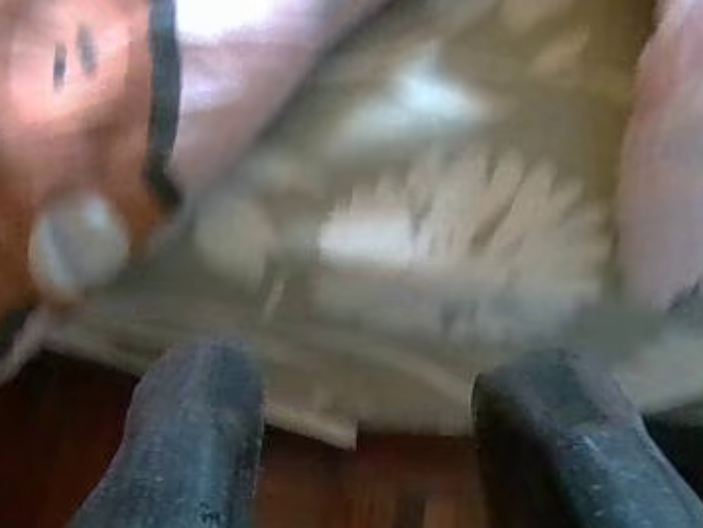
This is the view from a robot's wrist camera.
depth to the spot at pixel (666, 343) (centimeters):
27.0
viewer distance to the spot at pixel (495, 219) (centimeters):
25.0
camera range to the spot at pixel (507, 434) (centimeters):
8.6
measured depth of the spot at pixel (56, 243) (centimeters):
22.7
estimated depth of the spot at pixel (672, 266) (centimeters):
22.7
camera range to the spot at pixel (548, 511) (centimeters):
7.1
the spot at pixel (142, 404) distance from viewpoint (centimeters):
7.8
